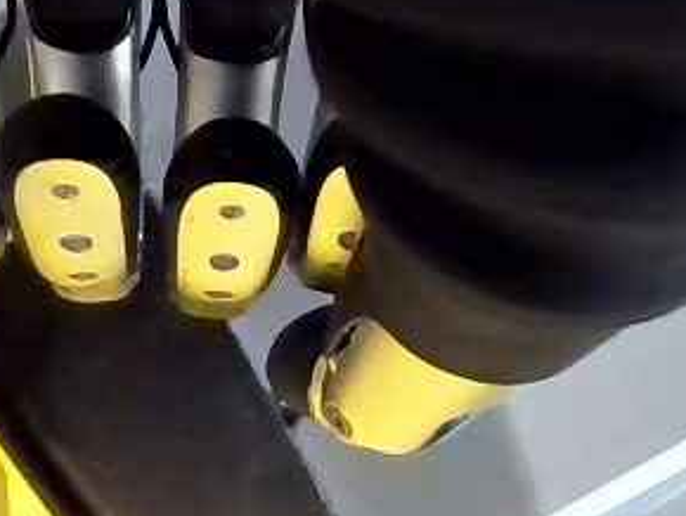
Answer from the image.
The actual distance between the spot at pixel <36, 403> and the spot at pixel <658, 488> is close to 37.5 inches.
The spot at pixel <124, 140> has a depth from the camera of 4.0 inches.
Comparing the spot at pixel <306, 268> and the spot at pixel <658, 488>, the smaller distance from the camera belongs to the spot at pixel <306, 268>.
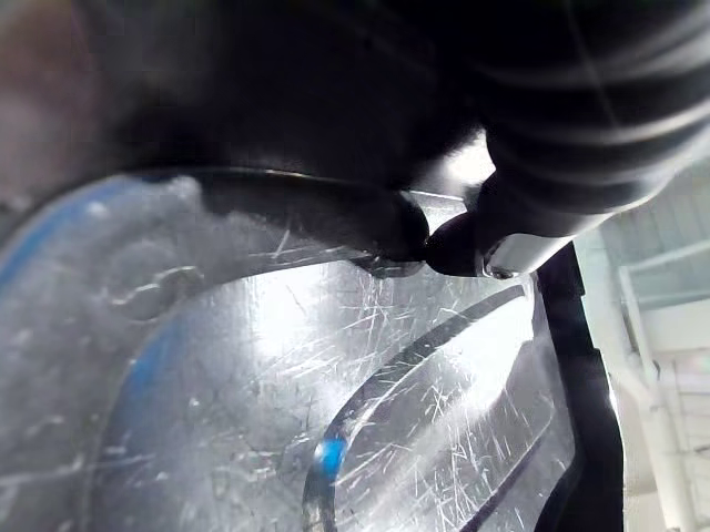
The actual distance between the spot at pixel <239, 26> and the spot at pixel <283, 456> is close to 3.4 inches.
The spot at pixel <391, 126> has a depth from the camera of 3.0 inches.
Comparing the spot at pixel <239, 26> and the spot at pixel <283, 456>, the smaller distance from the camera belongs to the spot at pixel <239, 26>.
